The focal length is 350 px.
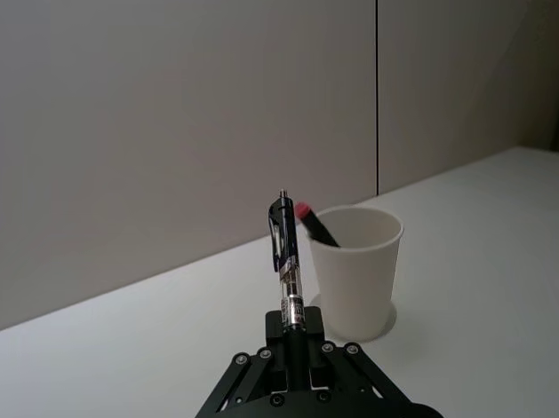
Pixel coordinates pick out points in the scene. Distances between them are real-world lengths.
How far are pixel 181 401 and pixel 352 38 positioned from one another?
51.2cm

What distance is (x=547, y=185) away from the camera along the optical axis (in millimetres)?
626

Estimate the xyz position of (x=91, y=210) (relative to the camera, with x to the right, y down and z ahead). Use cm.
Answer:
(-22.4, 0.2, 41.5)

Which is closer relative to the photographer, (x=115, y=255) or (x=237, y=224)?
(x=115, y=255)

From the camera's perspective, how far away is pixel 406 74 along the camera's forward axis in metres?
0.589

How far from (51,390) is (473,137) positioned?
805mm

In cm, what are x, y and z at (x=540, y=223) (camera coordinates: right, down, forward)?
(38.6, 2.1, 51.3)

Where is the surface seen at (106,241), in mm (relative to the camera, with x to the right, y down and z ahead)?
(-217, 41, 436)

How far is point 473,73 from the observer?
2.178 feet

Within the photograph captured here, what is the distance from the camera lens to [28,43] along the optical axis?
33.5 cm

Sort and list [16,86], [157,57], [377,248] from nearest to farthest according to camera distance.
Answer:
[377,248]
[16,86]
[157,57]

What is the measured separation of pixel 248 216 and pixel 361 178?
0.220 m

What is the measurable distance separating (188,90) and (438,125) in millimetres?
484

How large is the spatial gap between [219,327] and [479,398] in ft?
0.797

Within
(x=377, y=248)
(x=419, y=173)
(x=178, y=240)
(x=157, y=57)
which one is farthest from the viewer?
(x=419, y=173)

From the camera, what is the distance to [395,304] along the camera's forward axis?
0.381 m

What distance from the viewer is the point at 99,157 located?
401mm

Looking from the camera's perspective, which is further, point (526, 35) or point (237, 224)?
point (526, 35)

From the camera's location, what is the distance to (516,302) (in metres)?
0.372

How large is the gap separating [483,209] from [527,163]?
265 mm

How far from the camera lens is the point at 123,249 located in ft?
1.482

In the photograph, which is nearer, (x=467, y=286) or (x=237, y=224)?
(x=467, y=286)

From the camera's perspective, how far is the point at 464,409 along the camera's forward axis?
27.0cm
